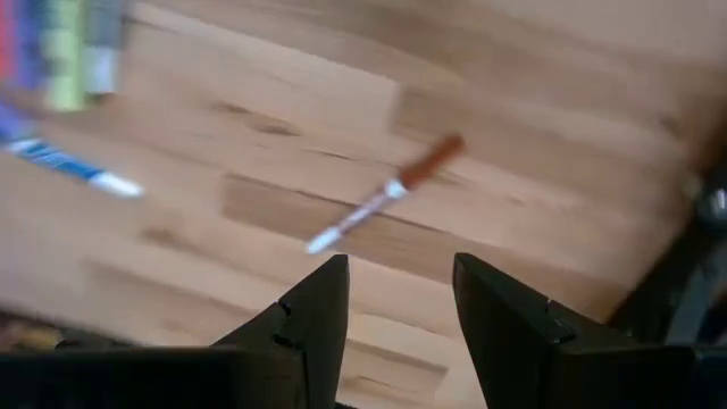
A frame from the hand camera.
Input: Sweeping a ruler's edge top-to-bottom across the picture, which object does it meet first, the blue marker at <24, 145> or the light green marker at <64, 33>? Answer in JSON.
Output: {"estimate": "the light green marker"}
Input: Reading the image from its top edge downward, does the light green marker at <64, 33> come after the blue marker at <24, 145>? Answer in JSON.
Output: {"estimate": "no"}
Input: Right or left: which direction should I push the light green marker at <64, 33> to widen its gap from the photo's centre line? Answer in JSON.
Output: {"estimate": "left"}
